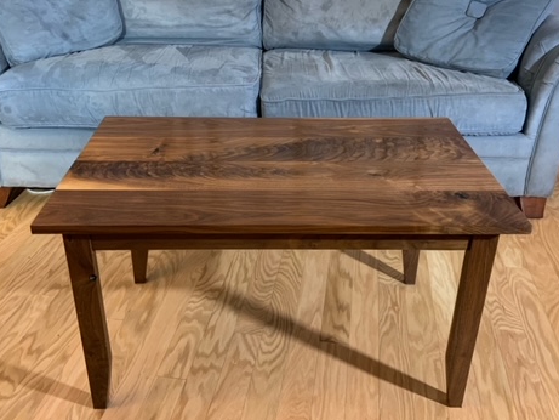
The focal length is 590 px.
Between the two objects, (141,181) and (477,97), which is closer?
(141,181)

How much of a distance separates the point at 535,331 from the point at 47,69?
71.2 inches

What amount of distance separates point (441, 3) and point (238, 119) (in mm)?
1051

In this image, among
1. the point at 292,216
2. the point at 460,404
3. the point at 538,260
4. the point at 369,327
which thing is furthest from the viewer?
the point at 538,260

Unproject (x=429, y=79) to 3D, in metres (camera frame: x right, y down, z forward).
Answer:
(0.54, -0.47, 2.09)

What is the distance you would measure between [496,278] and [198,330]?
3.18ft

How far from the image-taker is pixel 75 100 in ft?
6.70

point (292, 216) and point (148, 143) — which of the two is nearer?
point (292, 216)

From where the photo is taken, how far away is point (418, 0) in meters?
2.26

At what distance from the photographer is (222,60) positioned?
2.21 metres

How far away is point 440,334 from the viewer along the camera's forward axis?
166 cm

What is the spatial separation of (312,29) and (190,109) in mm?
679

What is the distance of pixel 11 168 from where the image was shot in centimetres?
217

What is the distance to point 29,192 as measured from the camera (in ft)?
7.77

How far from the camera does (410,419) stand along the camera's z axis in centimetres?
140

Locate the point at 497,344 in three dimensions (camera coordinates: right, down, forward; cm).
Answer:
(60, 37, 163)

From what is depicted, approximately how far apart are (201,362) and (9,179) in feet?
3.77

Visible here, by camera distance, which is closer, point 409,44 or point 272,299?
point 272,299

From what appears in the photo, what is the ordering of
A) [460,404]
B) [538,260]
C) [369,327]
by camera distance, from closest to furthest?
[460,404] < [369,327] < [538,260]

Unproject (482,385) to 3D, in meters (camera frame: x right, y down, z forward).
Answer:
(0.51, 0.44, 1.50)

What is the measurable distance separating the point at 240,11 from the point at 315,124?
101 centimetres

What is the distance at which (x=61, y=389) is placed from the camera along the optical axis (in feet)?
4.83

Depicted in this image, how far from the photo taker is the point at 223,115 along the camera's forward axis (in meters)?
2.07
